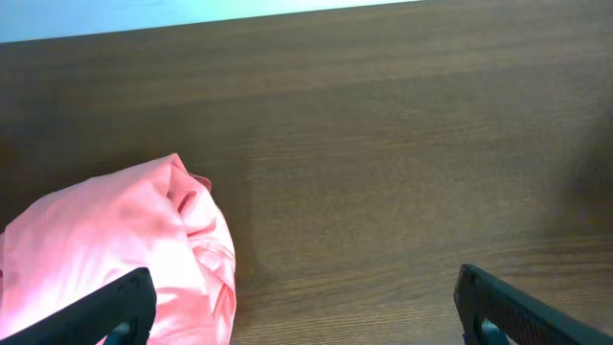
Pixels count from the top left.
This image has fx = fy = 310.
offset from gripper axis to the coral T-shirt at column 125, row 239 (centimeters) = left by 14.5 and down by 8.5
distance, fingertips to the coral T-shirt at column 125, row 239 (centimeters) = 21.2
